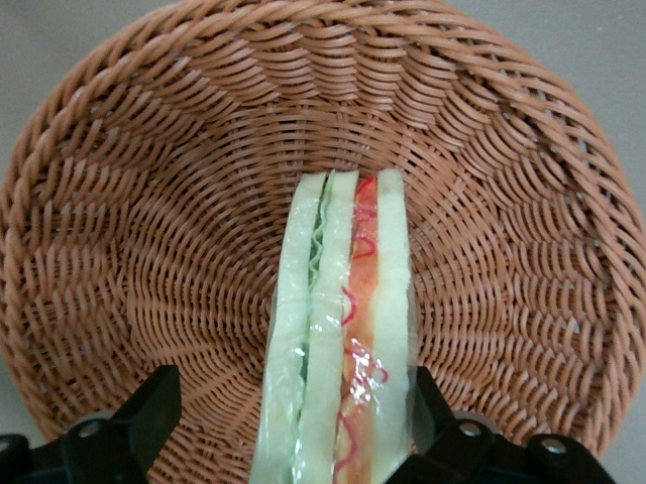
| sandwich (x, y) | (x=343, y=301) |
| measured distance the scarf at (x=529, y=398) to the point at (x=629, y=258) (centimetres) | Not in view. |
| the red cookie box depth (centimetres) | Red cookie box not found. |
